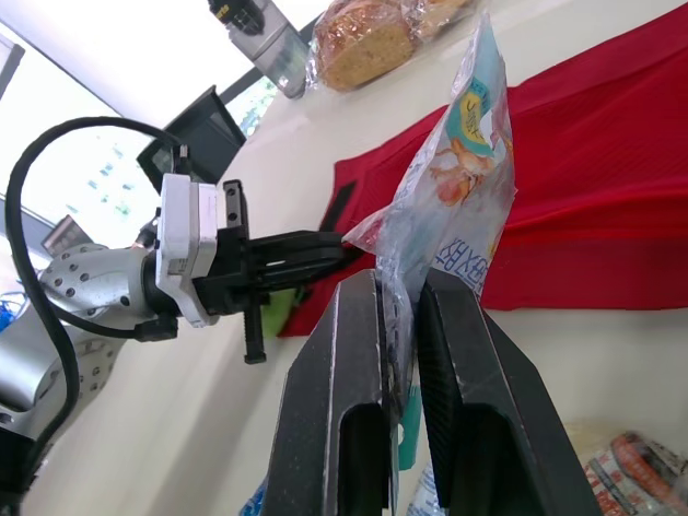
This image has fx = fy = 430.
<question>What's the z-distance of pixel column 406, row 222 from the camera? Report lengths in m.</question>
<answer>0.082</answer>
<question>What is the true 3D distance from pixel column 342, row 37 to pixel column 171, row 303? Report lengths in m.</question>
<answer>0.346</answer>
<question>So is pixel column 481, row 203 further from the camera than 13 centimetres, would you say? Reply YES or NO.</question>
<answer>NO</answer>
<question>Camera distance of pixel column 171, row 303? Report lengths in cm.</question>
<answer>28.2</answer>
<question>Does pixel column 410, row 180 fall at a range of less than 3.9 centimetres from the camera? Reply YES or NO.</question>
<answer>NO</answer>
